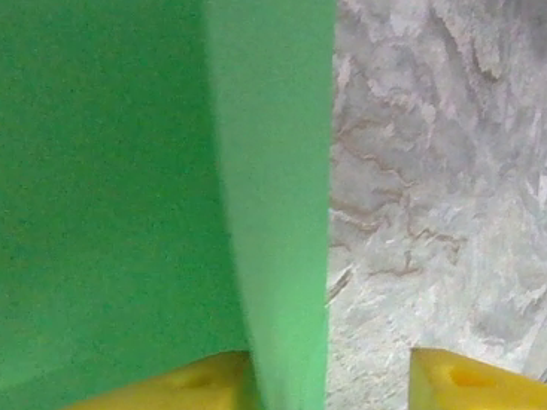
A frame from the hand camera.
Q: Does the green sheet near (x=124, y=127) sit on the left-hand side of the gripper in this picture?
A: Yes
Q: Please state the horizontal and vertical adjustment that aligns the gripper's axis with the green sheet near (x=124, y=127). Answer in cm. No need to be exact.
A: Left 3 cm and up 4 cm
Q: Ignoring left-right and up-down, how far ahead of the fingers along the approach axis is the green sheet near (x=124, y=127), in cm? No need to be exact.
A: 2 cm
